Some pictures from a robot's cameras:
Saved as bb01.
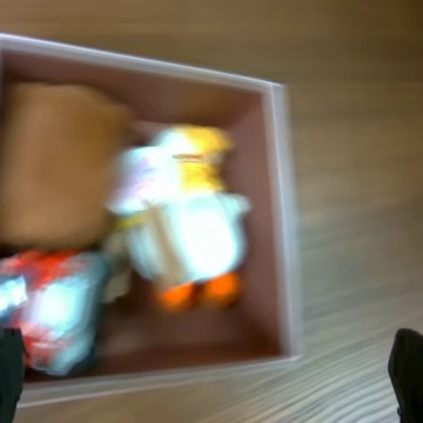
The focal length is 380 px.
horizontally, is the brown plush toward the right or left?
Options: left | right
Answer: left
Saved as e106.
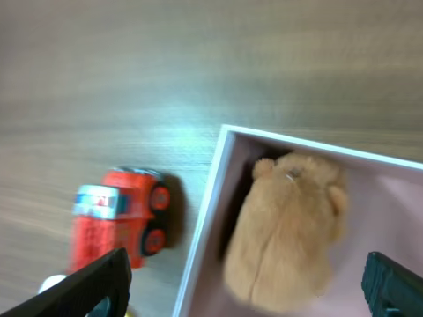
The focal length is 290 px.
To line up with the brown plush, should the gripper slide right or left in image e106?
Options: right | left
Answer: right
